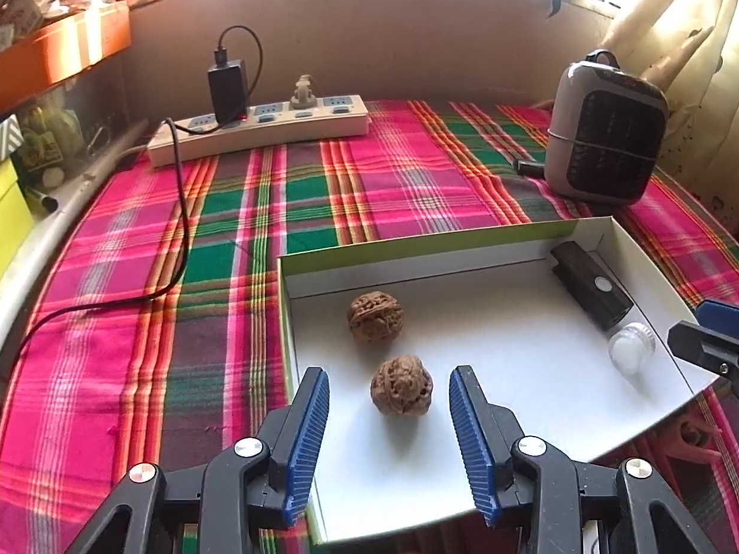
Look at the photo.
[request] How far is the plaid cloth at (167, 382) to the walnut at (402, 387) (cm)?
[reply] Just about 13.2 cm.
